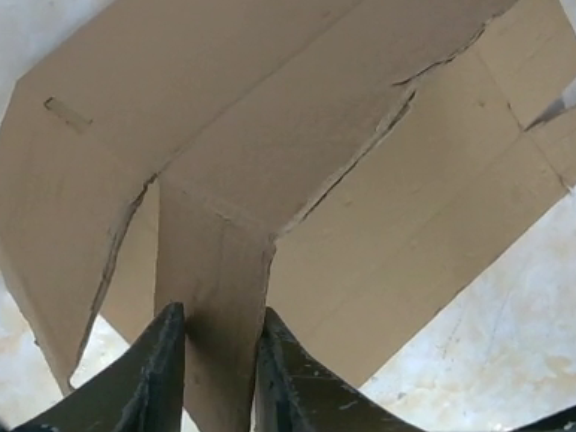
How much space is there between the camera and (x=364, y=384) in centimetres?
42.3

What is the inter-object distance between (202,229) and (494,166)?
0.340m

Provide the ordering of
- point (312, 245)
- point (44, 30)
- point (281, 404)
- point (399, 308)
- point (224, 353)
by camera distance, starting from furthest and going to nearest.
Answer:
point (399, 308), point (312, 245), point (44, 30), point (224, 353), point (281, 404)

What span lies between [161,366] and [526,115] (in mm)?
400

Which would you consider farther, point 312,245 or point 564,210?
point 564,210

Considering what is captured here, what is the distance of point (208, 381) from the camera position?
0.473ft

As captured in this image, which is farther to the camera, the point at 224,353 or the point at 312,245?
the point at 312,245

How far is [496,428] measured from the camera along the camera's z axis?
0.475 meters

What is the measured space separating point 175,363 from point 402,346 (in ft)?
1.152

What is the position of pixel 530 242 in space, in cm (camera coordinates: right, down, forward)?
(18.3, 2.1, 46.6)

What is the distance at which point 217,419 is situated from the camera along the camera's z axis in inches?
5.62

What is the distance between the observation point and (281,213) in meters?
0.129

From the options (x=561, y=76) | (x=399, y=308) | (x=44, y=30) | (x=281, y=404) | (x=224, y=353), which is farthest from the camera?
(x=561, y=76)

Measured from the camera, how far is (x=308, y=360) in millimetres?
106

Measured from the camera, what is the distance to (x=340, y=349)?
40.1 cm

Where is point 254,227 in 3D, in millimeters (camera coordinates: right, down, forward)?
(-8, 3, 128)

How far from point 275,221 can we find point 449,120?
0.310 meters

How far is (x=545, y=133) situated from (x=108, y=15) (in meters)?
0.320

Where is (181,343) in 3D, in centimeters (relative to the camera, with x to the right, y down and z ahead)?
(-2.4, 2.8, 12.8)

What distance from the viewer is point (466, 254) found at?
0.437 m

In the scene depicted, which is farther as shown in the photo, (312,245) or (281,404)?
(312,245)

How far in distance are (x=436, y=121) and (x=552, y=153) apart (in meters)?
0.113

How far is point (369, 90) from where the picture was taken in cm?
15.4
